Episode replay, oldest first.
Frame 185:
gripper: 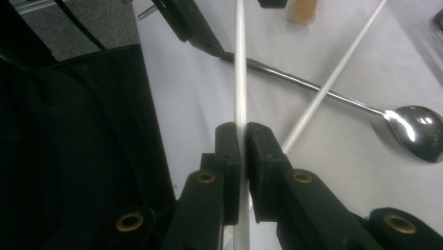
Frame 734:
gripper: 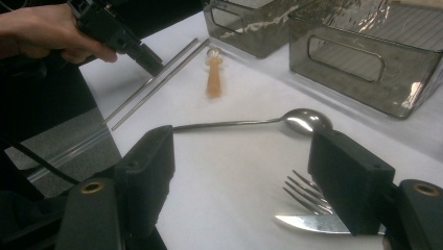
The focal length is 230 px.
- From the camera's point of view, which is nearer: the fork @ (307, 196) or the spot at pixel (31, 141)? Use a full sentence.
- Of the fork @ (307, 196) and the spot at pixel (31, 141), the camera is closer to the fork @ (307, 196).
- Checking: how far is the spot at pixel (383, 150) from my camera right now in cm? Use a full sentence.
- The depth of the spot at pixel (383, 150) is 20.7 cm.
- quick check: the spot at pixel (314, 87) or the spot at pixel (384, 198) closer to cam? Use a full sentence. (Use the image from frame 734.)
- The spot at pixel (314, 87) and the spot at pixel (384, 198) differ in depth, and the closer of them is the spot at pixel (384, 198).
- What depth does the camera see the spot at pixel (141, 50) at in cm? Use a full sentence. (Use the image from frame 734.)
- The estimated depth of the spot at pixel (141, 50) from the camera is 32.7 cm.
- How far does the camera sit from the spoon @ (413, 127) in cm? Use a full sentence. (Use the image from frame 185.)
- The camera depth at the spoon @ (413, 127) is 16.1 cm.
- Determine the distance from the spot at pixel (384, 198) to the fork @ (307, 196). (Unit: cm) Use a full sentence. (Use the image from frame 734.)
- The direct distance between the spot at pixel (384, 198) and the fork @ (307, 196) works out to 13.1 cm.
